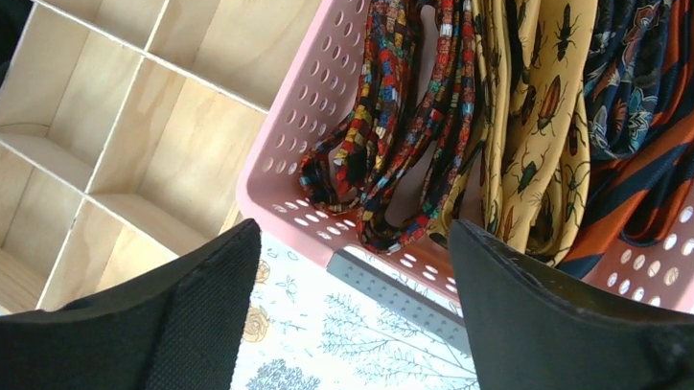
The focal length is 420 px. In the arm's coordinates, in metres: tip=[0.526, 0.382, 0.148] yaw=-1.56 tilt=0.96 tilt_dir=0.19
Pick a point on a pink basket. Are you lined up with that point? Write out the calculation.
Pink basket: at (659, 274)
Where the gripper would land if it went straight down: (406, 213)
Error right in the image ≈ 0.125 m
Error up in the image ≈ -0.026 m
Image right, in the arm's axes = (cos(yaw), sin(yaw)) = (cos(-1.56), sin(-1.56)) = (0.011, -1.000)
Image up, in the arm's axes = (-sin(yaw), cos(yaw)) = (1.000, 0.011)
Move = error right × image right + error up × image up = 0.125 × (0.011, -1.000) + (-0.026) × (1.000, 0.011) = (-0.025, -0.125) m
New position = tip + move = (0.526, 0.382) + (-0.025, -0.125) = (0.501, 0.257) m
Length of the move = √((-0.025)² + (-0.125)²) = 0.127 m
Lined up (within 0.02 m)? 0.127 ≥ 0.02, so no
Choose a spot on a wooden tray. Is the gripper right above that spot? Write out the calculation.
Wooden tray: at (172, 18)
Where the gripper would land if it went straight down: (406, 213)
Error right in the image ≈ -0.156 m
Error up in the image ≈ 0.135 m
Image right, in the arm's axes = (cos(yaw), sin(yaw)) = (cos(-1.56), sin(-1.56)) = (0.011, -1.000)
Image up, in the arm's axes = (-sin(yaw), cos(yaw)) = (1.000, 0.011)
Move = error right × image right + error up × image up = -0.156 × (0.011, -1.000) + 0.135 × (1.000, 0.011) = (0.133, 0.157) m
New position = tip + move = (0.526, 0.382) + (0.133, 0.157) = (0.659, 0.539) m
Length of the move = √(0.133² + 0.157²) = 0.206 m
Lined up (within 0.02 m)? 0.206 ≥ 0.02, so no
